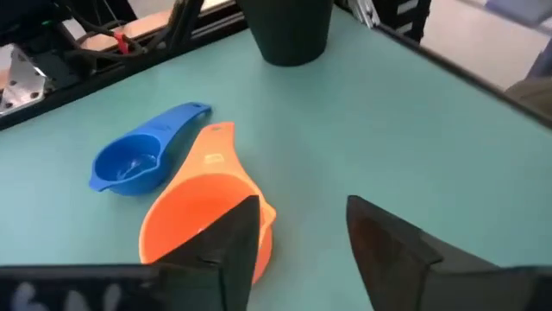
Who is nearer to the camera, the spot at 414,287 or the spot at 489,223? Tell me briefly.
The spot at 414,287.

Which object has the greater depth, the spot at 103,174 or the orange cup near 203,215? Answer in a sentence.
The more distant is the spot at 103,174.

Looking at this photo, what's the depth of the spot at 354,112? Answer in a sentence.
That's 273 millimeters.

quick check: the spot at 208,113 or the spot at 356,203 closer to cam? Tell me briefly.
The spot at 356,203, it seems.

